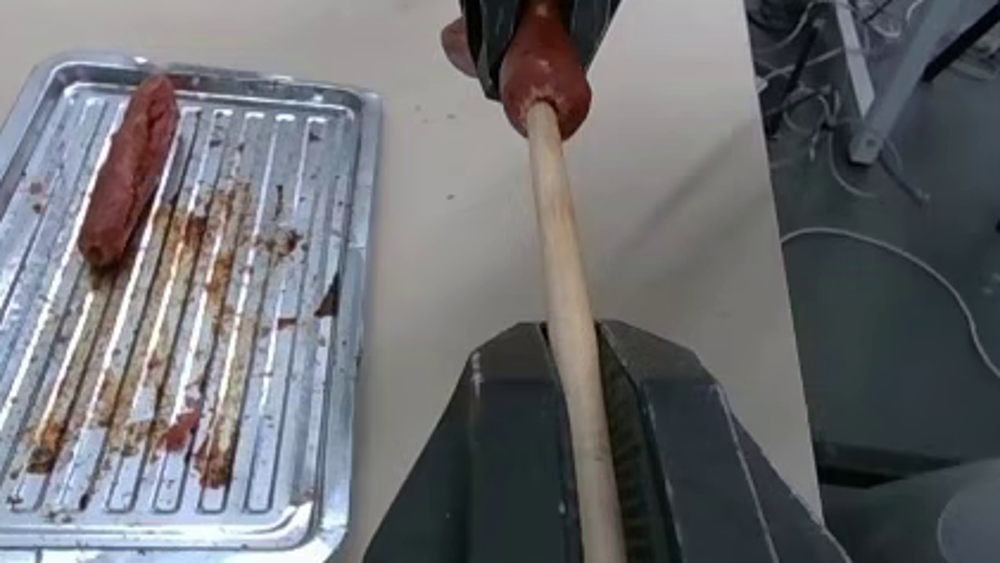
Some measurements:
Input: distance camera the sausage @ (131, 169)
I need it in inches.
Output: 12.9
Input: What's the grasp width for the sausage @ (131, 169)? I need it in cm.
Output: 1.9
